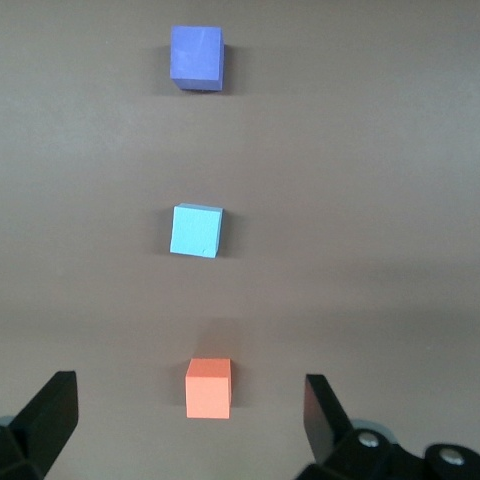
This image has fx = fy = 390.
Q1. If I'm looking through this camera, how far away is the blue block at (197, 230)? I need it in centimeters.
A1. Roughly 48.3 centimeters

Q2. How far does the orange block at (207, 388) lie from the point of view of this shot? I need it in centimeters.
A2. Roughly 53.3 centimeters

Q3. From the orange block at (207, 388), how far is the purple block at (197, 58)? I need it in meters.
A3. Roughly 0.428 meters

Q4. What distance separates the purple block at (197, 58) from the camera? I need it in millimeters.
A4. Roughly 459 millimeters

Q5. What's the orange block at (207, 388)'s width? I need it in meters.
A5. Roughly 0.064 meters

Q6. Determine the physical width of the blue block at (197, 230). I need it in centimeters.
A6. Roughly 6.1 centimeters

